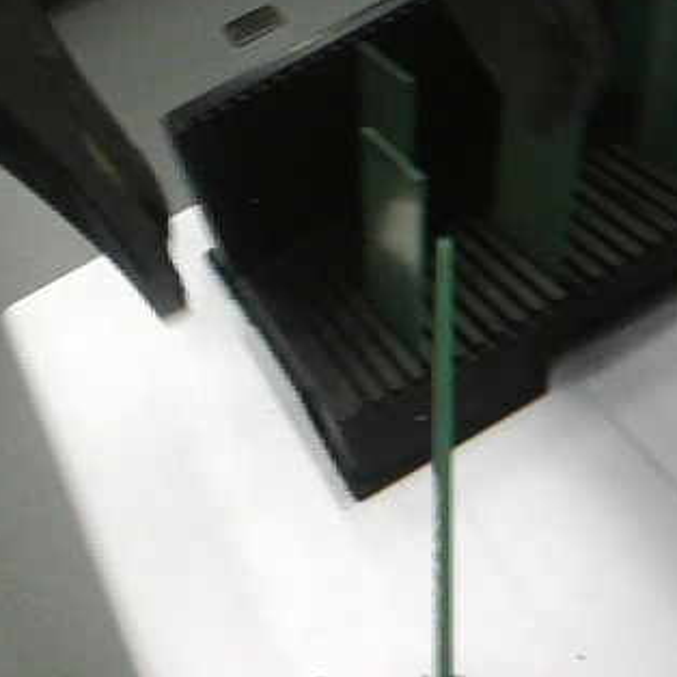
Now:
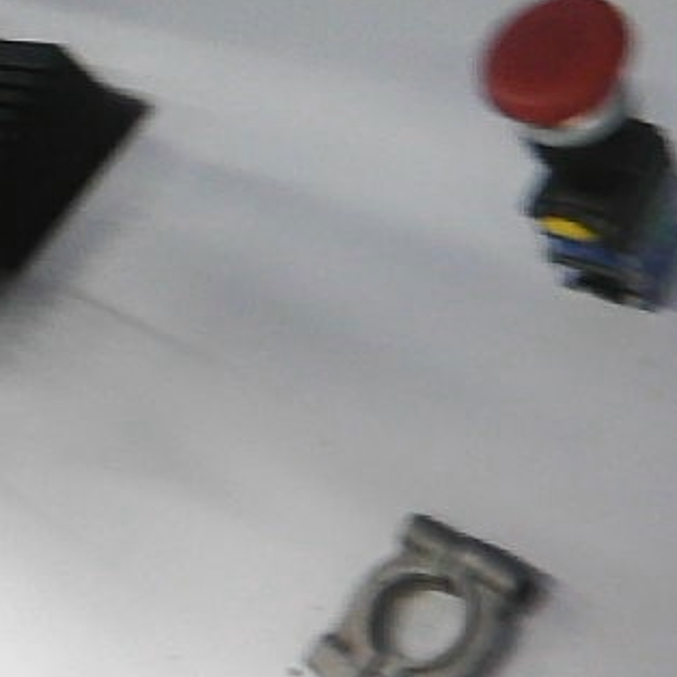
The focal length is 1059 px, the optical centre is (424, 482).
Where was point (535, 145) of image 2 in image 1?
out of view
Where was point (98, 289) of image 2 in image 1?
out of view
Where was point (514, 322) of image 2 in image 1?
out of view
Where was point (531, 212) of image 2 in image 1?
out of view
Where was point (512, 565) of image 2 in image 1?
out of view
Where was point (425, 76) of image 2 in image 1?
out of view
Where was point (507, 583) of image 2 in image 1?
out of view
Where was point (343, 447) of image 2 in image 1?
out of view
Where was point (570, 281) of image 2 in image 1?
out of view
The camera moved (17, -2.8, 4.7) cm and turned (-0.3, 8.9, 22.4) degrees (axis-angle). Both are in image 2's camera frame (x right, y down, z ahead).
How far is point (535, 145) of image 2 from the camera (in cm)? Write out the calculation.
In image 1: out of view, so can't triangulate
Depth by eye ≈ 27.1 cm
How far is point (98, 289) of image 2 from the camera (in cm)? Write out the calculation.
In image 1: out of view, so can't triangulate
Depth by eye ≈ 40.3 cm
